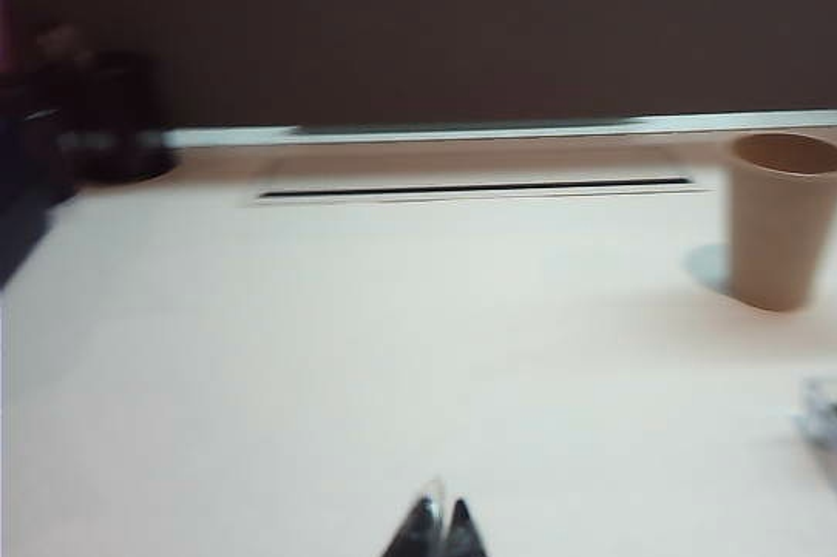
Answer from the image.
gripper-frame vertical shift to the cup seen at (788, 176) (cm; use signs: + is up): -6.8
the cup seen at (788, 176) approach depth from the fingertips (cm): 28.0
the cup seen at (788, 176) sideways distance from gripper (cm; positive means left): -15.5
